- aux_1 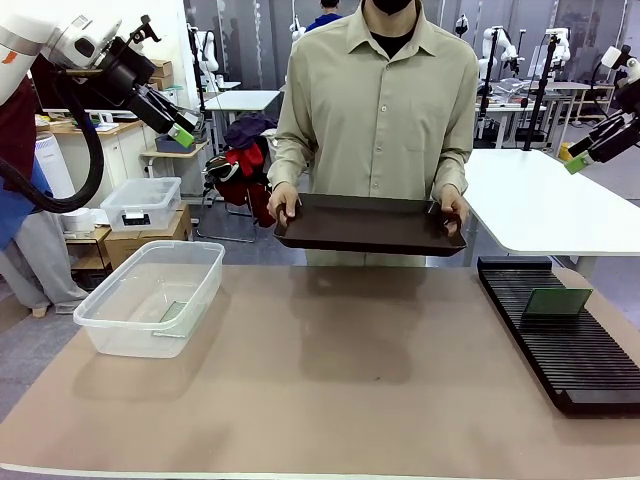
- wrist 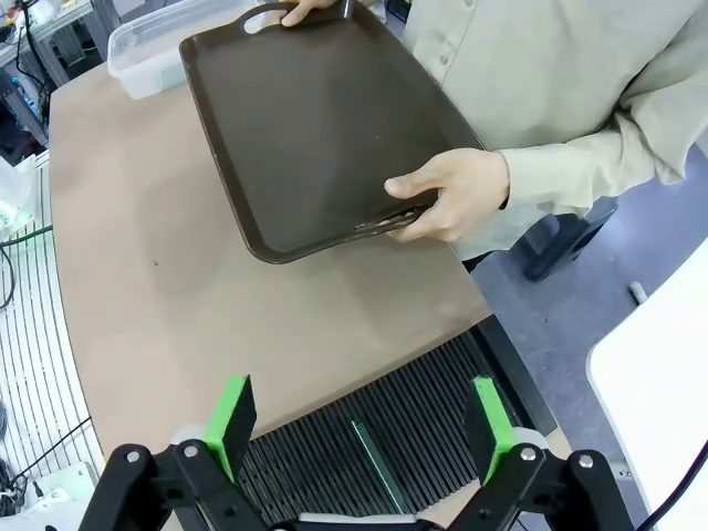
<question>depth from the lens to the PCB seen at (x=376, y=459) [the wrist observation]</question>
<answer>45.6 cm</answer>
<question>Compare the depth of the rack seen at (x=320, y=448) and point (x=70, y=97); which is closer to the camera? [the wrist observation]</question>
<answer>the rack seen at (x=320, y=448)</answer>
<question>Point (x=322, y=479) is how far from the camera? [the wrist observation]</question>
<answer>44.5 cm</answer>
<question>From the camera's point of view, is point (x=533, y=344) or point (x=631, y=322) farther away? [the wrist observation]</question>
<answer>point (x=533, y=344)</answer>
